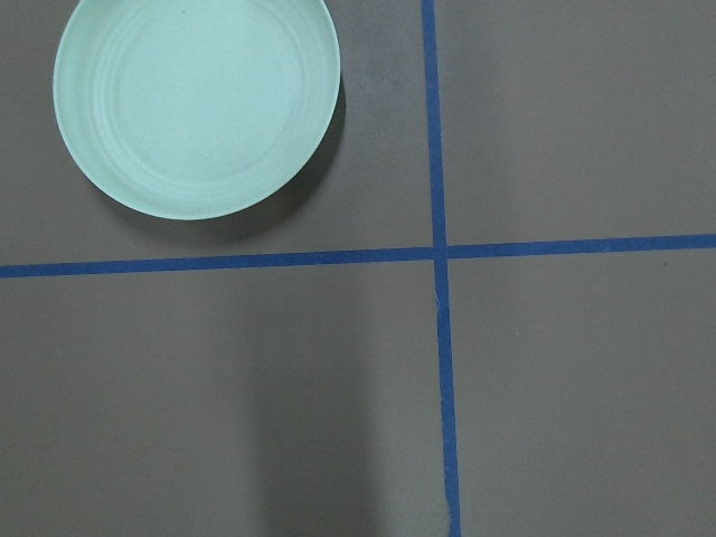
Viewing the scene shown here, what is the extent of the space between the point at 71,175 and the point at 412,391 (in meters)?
0.333

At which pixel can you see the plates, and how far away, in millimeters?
[198,102], 422 millimeters

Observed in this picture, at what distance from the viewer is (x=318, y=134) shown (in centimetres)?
38.7

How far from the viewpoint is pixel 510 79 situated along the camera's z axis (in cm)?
40.6

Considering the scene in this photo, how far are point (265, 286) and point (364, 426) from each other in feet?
0.436

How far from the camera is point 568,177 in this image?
39.6 cm

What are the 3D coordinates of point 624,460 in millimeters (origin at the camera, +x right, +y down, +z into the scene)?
(195, 142, 377)

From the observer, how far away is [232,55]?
42.3 cm

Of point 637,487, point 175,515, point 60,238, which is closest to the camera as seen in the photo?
point 637,487

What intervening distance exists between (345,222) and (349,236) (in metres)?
0.012

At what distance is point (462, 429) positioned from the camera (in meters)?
0.388

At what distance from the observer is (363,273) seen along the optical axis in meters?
0.404

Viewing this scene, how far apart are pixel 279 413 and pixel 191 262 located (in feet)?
0.457

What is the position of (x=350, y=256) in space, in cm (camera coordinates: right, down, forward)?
(-0.6, -0.8, 40.6)

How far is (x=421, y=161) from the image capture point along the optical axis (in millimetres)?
407

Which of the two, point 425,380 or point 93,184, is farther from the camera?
point 93,184

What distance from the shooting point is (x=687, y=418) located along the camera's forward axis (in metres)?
0.376

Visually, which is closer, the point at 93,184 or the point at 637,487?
the point at 637,487
